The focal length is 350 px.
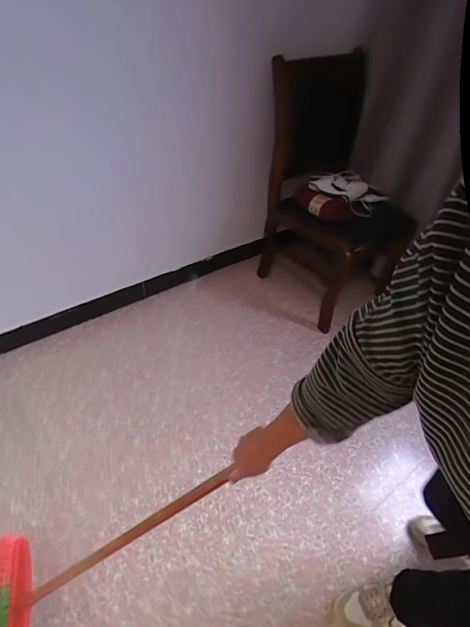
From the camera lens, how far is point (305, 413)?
449 millimetres

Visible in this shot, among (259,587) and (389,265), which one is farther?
(389,265)

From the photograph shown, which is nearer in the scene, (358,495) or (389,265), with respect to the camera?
(358,495)

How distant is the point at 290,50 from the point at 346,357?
116.9 centimetres

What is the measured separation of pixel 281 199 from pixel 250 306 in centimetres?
49.8

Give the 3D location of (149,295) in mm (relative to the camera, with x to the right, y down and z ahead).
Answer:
(-390, -84, 1618)

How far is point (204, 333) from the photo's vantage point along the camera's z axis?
1472mm

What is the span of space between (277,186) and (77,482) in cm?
129.1

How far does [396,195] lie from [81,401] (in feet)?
4.951

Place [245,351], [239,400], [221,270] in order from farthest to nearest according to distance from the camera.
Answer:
[221,270] > [245,351] > [239,400]

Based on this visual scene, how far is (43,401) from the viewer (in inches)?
48.55

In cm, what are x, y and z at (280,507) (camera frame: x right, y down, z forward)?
(13.3, 57.0, 104.0)

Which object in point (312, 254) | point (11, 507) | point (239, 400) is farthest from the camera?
point (312, 254)

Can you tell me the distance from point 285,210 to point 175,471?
1.124m

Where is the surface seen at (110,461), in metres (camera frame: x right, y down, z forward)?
(-0.391, 0.462, 1.106)

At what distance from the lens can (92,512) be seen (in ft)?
3.336

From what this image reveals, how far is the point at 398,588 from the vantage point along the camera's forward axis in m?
0.822

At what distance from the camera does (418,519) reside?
100.7 cm

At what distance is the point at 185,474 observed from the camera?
1.119 meters

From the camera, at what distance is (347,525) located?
1.021m

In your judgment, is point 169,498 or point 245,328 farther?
point 245,328

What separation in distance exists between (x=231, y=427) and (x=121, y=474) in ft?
1.262

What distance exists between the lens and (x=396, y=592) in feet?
2.701
